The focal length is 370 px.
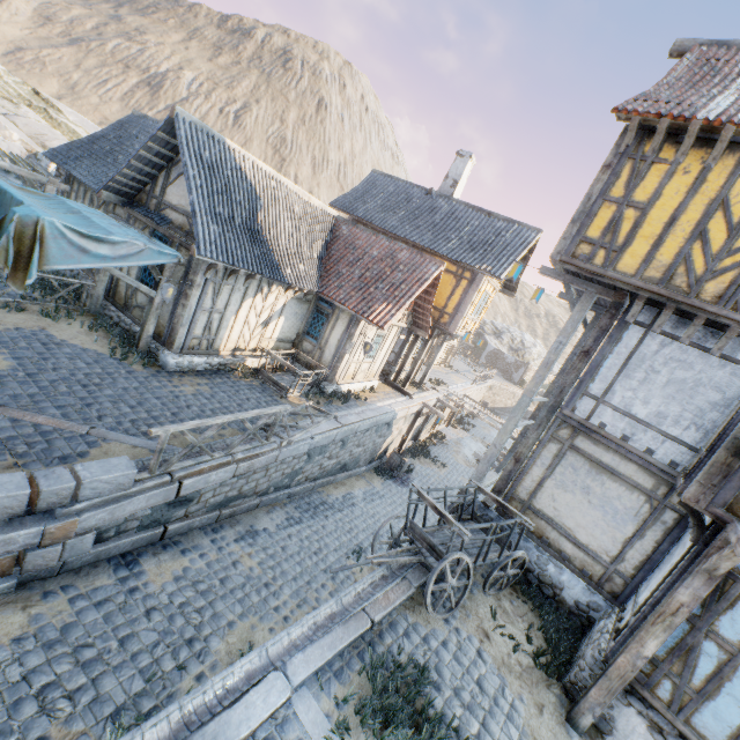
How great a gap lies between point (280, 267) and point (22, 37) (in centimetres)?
8637

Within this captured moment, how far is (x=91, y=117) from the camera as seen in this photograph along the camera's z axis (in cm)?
5384

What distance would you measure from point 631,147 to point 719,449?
20.3 feet

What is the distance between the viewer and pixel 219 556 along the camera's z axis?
7.65 meters

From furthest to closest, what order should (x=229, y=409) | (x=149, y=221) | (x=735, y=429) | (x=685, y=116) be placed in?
(x=149, y=221), (x=229, y=409), (x=685, y=116), (x=735, y=429)

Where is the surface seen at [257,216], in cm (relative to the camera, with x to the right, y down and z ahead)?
(-357, -485, 1170)

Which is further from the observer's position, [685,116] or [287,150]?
[287,150]

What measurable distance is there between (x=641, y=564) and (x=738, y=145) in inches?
325

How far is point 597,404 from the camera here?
27.0 ft

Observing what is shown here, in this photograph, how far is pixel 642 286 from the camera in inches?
291

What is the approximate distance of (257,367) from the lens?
44.2 ft

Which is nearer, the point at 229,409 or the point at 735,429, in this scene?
the point at 735,429

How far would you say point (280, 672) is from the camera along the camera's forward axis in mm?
4602

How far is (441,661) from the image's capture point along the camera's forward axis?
19.3 feet

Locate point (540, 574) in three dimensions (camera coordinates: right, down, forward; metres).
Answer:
(3.93, 4.70, 8.52)

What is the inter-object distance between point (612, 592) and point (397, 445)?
1240 centimetres

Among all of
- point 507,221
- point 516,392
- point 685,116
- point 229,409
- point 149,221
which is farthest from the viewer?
point 516,392

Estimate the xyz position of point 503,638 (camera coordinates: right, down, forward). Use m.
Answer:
(2.50, 5.04, 6.94)

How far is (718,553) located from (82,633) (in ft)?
28.4

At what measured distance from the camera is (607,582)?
26.1 feet

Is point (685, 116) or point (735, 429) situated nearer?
point (735, 429)

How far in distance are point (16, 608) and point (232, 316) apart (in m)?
8.41

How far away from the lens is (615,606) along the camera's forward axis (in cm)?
778
